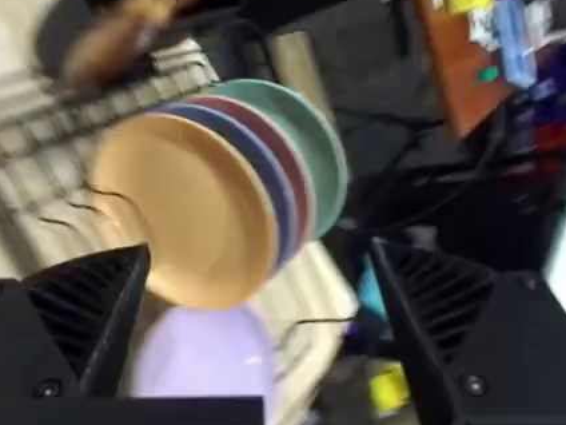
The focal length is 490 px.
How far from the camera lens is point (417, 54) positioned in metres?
3.175

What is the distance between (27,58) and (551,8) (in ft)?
8.914

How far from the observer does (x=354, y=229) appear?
256.8 centimetres

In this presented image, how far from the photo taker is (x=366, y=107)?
270.1 centimetres

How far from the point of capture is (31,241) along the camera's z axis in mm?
399

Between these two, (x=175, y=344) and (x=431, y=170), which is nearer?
(x=175, y=344)

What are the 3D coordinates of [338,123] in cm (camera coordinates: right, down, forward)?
(28.3, -45.9, 254.1)

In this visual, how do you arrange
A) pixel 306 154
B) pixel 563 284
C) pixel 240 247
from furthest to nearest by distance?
pixel 563 284 → pixel 306 154 → pixel 240 247

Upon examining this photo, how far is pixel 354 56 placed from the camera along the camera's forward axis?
2.664m

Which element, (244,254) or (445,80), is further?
(445,80)

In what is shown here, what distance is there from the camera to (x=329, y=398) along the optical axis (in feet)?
6.859

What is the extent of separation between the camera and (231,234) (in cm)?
28.6

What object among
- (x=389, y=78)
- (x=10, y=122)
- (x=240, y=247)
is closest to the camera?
(x=240, y=247)

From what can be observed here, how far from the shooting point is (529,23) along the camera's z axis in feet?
6.645

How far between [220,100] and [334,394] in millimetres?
1893

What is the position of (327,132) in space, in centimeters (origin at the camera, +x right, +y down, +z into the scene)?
(3.9, -7.1, 43.7)

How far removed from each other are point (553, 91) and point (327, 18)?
2213 mm

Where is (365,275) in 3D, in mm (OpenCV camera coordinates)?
(380, 296, 2298)

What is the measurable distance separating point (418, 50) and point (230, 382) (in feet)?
10.142

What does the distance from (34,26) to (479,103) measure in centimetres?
138.8

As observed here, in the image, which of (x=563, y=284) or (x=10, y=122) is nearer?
(x=10, y=122)

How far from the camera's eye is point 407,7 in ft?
10.326

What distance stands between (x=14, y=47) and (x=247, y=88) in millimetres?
202
